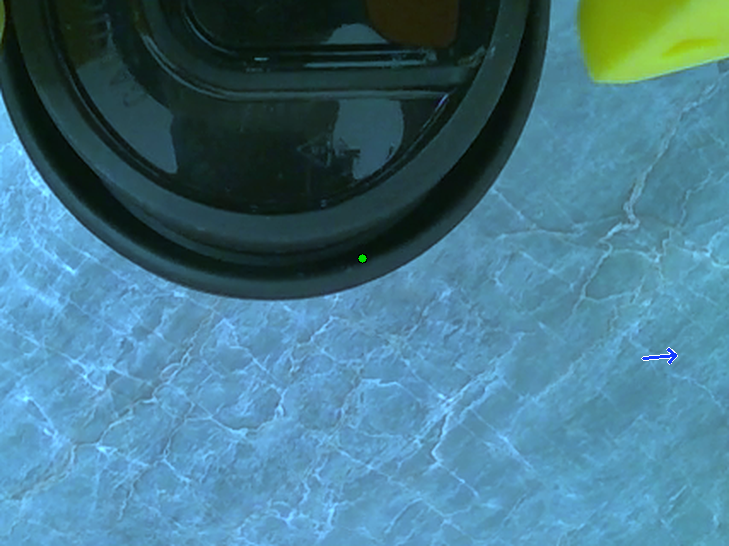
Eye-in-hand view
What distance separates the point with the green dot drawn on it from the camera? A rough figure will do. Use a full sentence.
The camera sees the point with the green dot drawn on it at a depth of 10 cm.
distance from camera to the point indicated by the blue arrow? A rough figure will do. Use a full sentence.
The distance between the lens and the point indicated by the blue arrow is 25 cm.
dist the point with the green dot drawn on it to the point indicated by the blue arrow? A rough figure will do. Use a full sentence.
The real-world distance between the point with the green dot drawn on it and the point indicated by the blue arrow is approximately 19 cm.
